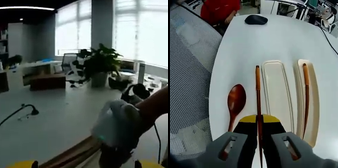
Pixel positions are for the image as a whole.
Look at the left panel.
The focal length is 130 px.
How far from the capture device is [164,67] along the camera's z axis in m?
2.195

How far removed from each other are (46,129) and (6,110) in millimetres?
358

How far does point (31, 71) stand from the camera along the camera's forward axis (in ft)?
12.214

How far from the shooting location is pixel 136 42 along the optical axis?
254.5 cm

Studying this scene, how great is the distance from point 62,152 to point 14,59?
136.77 inches

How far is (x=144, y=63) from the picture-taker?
2.476 meters

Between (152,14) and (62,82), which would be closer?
(62,82)

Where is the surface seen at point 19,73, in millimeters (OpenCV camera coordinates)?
(-1638, -332, 2885)

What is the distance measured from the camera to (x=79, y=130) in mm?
474

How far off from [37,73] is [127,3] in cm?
325.5

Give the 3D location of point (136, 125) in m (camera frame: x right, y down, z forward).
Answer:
(0.083, 0.063, 0.176)

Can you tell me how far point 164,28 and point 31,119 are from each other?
2.753 metres

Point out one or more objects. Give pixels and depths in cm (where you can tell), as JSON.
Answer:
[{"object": "potted plant", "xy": [99, 61], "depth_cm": 104.5}, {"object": "black cable", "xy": [4, 120]}]

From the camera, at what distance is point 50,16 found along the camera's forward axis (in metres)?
4.703

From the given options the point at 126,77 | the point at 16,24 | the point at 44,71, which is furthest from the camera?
the point at 16,24

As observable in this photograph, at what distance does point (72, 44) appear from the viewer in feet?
13.293

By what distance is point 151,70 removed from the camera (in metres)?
2.421
